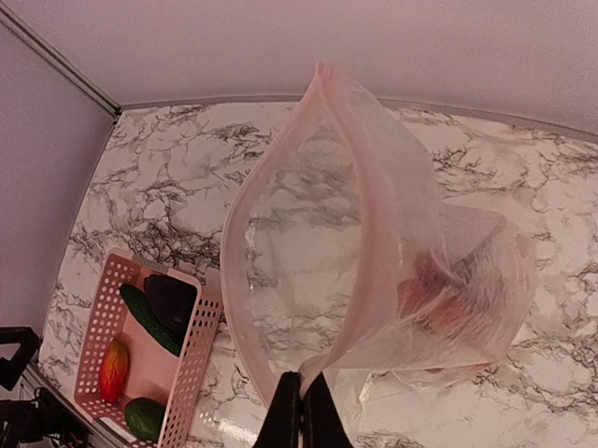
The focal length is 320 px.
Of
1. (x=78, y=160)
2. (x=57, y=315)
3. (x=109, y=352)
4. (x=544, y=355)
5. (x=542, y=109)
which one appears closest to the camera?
(x=544, y=355)

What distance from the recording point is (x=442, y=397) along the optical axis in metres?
0.338

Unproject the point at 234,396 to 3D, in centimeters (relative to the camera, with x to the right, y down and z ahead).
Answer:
(-8.2, 25.4, 41.8)

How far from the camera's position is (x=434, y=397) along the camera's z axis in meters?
0.340

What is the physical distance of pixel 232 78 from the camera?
1.891ft

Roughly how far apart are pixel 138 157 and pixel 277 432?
697mm

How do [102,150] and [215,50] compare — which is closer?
[215,50]

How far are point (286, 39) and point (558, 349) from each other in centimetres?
59.8

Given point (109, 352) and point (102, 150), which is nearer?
point (109, 352)

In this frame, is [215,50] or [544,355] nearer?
[544,355]

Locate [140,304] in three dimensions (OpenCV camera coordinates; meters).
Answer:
(-0.243, 0.134, 0.471)

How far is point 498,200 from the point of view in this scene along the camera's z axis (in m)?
0.392

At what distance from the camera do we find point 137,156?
2.125ft

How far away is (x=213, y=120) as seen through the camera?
604 millimetres

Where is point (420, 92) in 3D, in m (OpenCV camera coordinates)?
(0.212, -0.210, 0.470)

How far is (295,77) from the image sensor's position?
0.529 m

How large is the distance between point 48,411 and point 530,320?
0.892 meters

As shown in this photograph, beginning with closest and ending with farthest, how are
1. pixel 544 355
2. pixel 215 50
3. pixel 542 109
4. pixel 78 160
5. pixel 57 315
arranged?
pixel 544 355, pixel 542 109, pixel 215 50, pixel 57 315, pixel 78 160

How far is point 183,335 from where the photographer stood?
0.420 metres

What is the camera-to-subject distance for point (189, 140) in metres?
0.608

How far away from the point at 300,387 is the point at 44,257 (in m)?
0.837

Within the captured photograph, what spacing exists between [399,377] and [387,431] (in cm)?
8.0

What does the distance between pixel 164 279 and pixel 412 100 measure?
49.2 centimetres
